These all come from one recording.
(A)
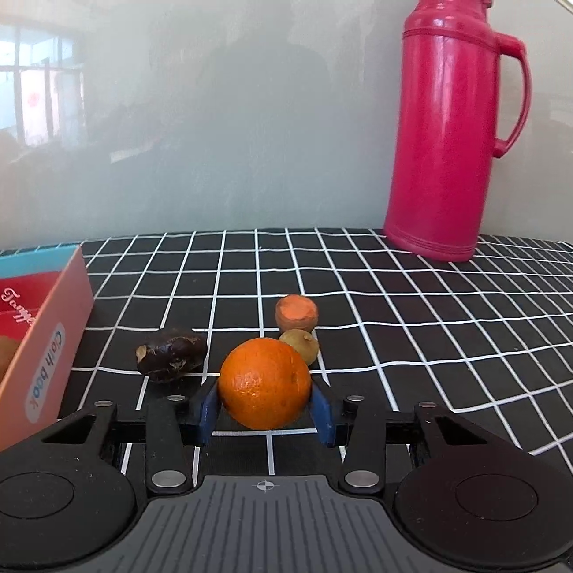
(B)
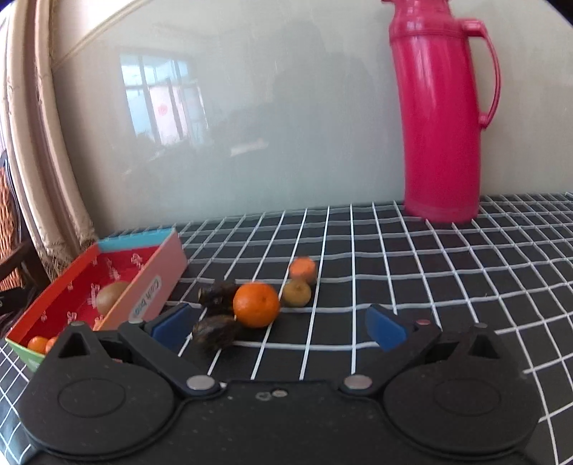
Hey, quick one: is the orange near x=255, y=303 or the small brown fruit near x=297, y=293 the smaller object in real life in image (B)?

The small brown fruit

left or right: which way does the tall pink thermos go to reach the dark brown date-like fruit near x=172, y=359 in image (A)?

Left

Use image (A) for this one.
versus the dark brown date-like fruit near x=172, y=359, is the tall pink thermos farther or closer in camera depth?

Farther

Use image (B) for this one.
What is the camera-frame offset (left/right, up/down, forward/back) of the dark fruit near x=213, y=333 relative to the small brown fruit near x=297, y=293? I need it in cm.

Left by 7.2 centimeters; down by 2.9 centimeters; back by 3.7 centimeters

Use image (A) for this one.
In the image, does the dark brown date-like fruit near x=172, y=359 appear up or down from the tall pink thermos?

Down

